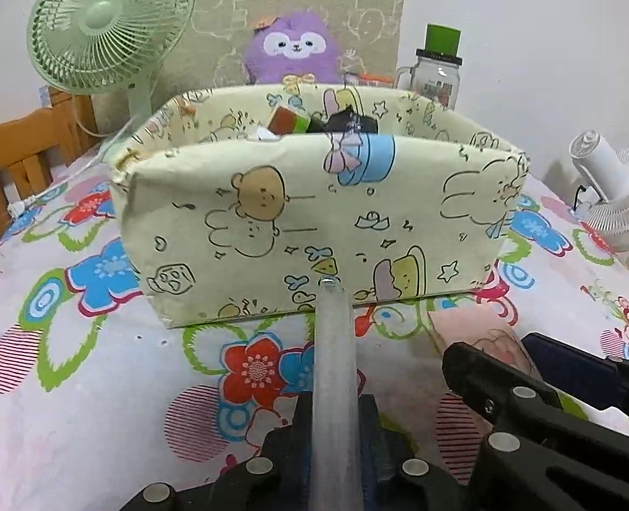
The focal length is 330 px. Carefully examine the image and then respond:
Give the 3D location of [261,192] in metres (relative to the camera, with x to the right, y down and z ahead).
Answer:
(-0.020, -0.024, 0.123)

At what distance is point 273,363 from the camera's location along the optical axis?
15.6 cm

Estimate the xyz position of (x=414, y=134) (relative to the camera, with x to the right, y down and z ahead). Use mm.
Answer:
(78, -100, 250)

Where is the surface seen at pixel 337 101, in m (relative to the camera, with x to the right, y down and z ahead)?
(0.017, -0.125, 0.250)

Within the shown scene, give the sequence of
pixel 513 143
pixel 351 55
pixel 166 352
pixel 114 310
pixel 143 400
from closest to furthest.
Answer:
1. pixel 143 400
2. pixel 166 352
3. pixel 114 310
4. pixel 351 55
5. pixel 513 143

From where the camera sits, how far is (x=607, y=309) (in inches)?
7.65

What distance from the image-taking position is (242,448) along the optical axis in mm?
121

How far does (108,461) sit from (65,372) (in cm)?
6.6

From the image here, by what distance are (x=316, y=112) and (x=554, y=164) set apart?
751 mm

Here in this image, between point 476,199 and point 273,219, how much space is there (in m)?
0.096

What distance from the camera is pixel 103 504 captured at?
0.092m

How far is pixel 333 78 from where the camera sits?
450 millimetres

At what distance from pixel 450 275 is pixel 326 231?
0.084 metres

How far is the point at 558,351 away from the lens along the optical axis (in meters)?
0.108

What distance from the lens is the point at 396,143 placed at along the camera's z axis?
12.5 centimetres

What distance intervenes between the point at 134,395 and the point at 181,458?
4.3cm

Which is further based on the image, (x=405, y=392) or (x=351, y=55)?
(x=351, y=55)

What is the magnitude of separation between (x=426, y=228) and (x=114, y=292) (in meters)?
0.193

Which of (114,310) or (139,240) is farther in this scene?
(114,310)

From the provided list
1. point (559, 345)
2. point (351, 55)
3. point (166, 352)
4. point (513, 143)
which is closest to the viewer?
point (559, 345)

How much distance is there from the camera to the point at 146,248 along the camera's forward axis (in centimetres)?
13.2

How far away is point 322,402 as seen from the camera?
9.2 cm
